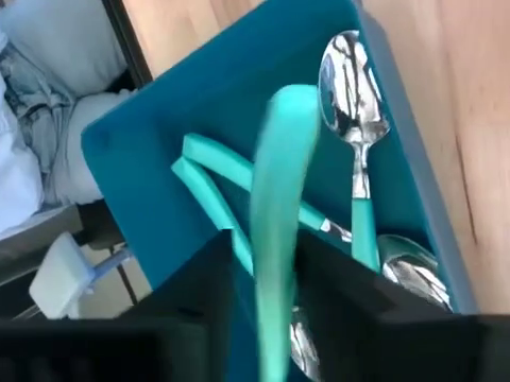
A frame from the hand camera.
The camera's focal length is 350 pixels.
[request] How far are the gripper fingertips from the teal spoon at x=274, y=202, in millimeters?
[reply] 17
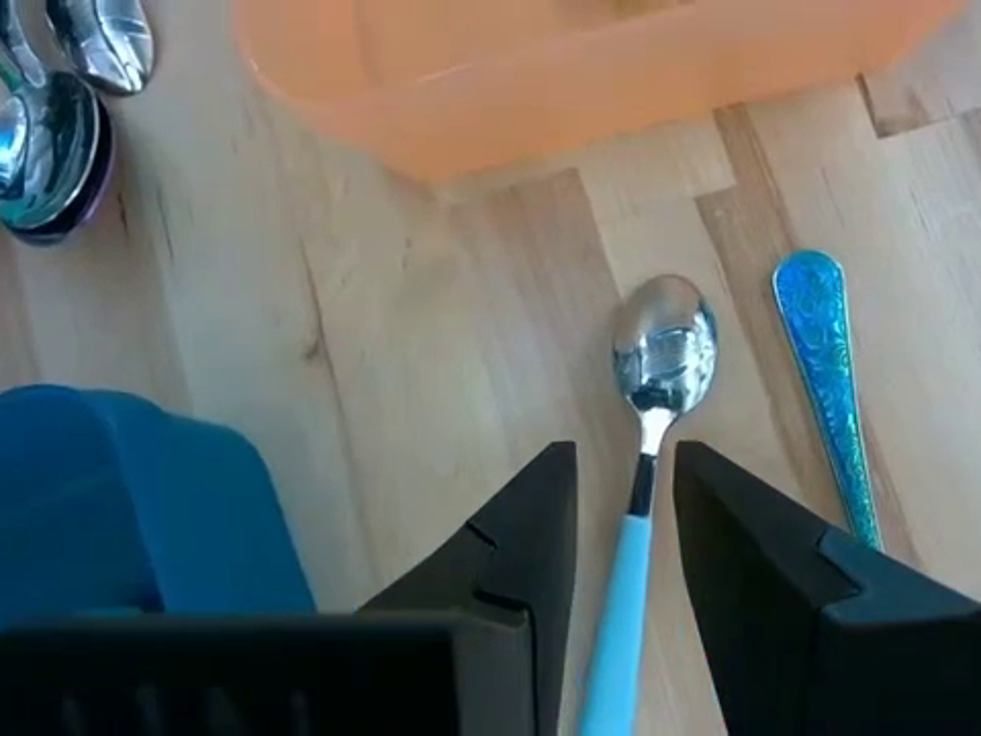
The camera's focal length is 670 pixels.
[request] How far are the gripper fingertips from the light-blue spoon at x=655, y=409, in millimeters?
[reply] 81
